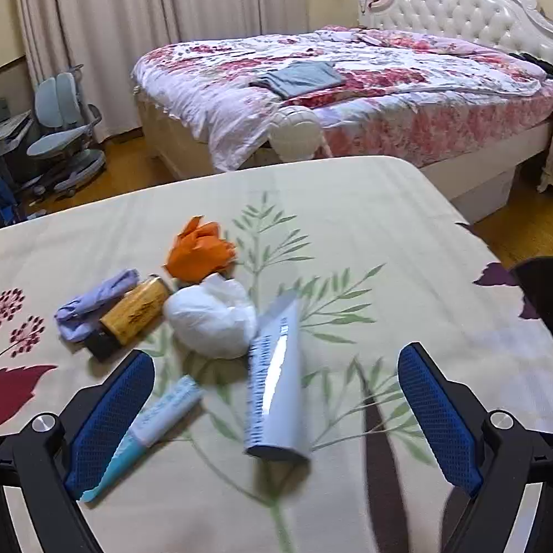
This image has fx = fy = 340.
Assess: is the white tissue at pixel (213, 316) narrow enough for a finger spread of 2.3 cm? No.
Picture-wise, is the white tube pack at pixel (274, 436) up or down from the white tissue? Down.
In the image, is the white tube pack up or down from the orange bag at pixel (197, 254)? Down.
Would you say the orange bag at pixel (197, 254) is closer to the viewer than the white tube pack, or farther from the viewer? Farther.
